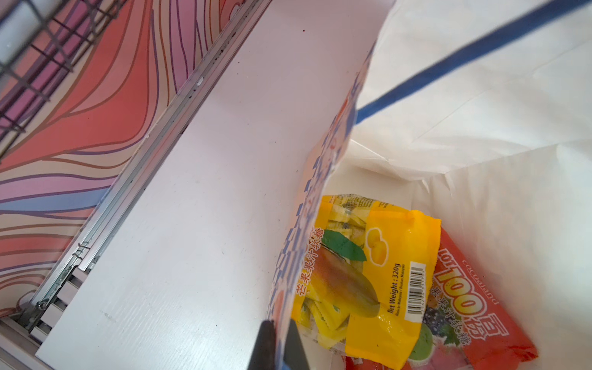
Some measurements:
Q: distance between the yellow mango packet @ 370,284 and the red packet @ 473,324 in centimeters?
9.8 cm
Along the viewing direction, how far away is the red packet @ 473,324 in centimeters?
24.1 cm
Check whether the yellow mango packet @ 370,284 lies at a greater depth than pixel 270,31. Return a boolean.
False
